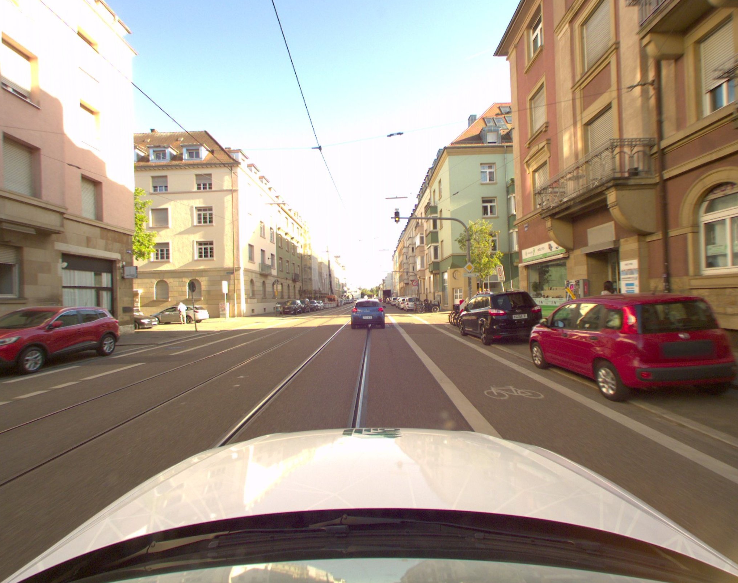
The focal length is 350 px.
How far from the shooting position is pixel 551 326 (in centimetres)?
703

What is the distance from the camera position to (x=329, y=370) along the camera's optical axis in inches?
293

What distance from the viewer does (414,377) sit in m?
6.61

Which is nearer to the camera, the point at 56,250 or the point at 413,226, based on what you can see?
the point at 56,250

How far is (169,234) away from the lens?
3344 cm

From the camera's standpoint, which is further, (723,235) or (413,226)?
(413,226)

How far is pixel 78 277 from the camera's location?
49.9 ft

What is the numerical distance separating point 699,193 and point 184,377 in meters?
12.1

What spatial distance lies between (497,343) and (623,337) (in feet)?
20.3

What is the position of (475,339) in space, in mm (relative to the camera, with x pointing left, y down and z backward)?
(-3824, 1725, -12603)

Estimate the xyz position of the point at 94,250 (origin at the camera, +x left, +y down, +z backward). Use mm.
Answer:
(12402, -1800, -15780)

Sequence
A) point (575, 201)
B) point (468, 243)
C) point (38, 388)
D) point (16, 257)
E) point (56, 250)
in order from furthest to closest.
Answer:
point (468, 243), point (56, 250), point (16, 257), point (575, 201), point (38, 388)

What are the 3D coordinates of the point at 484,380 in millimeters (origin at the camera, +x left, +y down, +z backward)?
(-2138, 1632, -6527)

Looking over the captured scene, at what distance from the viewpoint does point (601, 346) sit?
211 inches

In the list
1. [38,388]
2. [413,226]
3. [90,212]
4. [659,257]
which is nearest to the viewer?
[38,388]

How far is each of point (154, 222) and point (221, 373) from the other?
32.4 m

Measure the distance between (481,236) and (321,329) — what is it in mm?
17684

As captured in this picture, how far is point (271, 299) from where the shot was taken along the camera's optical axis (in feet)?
140

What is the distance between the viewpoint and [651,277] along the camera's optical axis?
9468mm

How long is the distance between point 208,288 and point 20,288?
68.4ft

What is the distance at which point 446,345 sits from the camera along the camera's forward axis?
11.2m

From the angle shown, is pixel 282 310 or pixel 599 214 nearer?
pixel 599 214

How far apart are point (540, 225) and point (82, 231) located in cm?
1999
